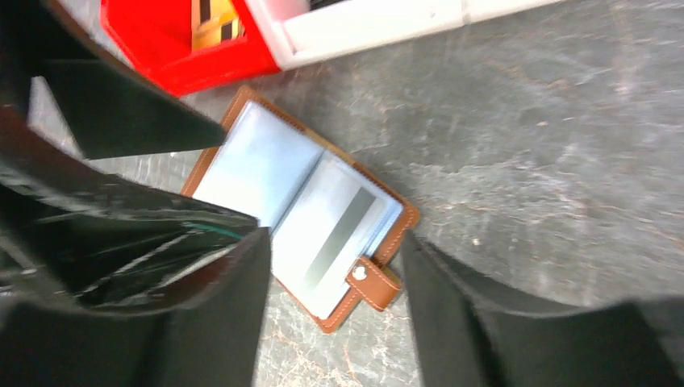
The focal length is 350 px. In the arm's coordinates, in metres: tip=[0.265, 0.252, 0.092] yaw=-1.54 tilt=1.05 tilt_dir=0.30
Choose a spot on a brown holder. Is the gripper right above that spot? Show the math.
Brown holder: pixel (373, 282)
Where the gripper would land: (389, 232)
Error right in the picture ≈ -0.009 m
Error up in the picture ≈ -0.031 m
Picture right, in the arm's axes = (cos(yaw), sin(yaw)) = (cos(-1.54), sin(-1.54)) = (0.031, -1.000)
Picture up, in the arm's axes = (-sin(yaw), cos(yaw)) = (1.000, 0.031)
Move = error right × picture right + error up × picture up = -0.009 × (0.031, -1.000) + (-0.031) × (1.000, 0.031) = (-0.031, 0.008) m
Goal = tip + move = (0.265, 0.252) + (-0.031, 0.008) = (0.234, 0.260) m
Distance to move = √((-0.031)² + 0.008²) = 0.032 m
Lined up (within 0.02 m)? 0.032 ≥ 0.02, so no
